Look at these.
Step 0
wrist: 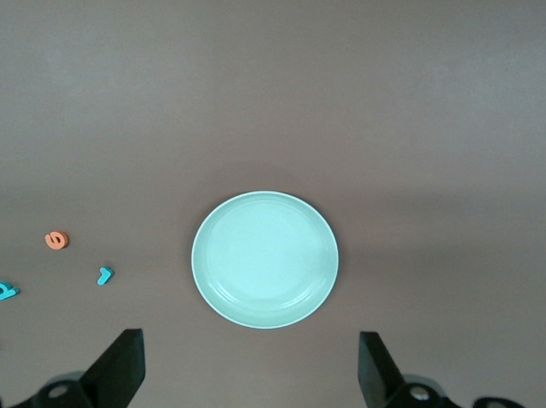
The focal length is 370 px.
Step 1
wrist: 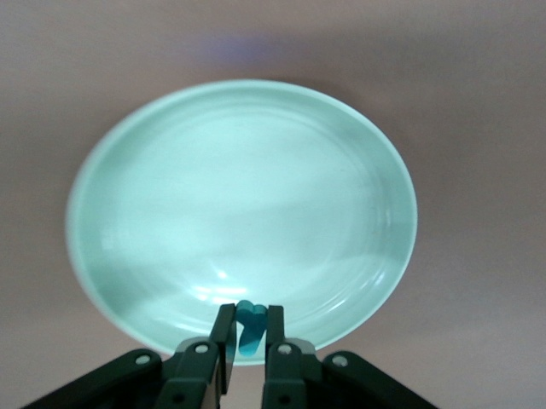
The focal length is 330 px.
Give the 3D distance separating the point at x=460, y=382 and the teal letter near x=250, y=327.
around 0.291 meters
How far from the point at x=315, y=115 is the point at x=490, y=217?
around 0.155 meters
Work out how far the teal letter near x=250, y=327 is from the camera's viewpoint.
around 0.151 meters
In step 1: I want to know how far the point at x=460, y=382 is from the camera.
around 0.327 meters
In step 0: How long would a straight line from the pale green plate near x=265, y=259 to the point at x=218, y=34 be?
around 0.302 meters
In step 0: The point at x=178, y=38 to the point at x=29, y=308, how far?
around 0.441 meters
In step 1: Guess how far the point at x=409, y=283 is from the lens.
around 0.253 meters
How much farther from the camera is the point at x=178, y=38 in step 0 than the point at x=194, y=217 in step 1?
0.254 meters
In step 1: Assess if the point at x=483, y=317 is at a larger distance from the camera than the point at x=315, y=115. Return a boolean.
true
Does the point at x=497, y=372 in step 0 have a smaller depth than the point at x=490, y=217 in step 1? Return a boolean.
false
